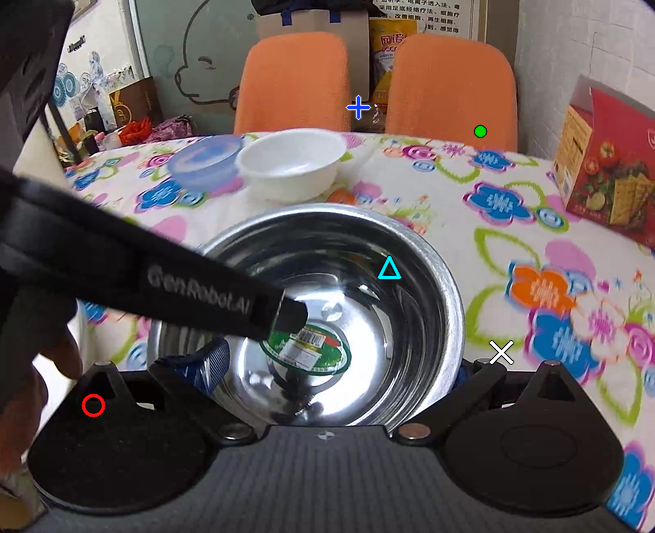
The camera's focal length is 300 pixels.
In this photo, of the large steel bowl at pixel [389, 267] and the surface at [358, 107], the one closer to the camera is the large steel bowl at pixel [389, 267].
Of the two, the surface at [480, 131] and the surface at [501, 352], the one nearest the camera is the surface at [501, 352].
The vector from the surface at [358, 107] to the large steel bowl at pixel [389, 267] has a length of 104.3 cm.
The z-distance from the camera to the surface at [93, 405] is 5.2 cm.
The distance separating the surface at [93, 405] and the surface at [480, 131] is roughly 89.9 cm.
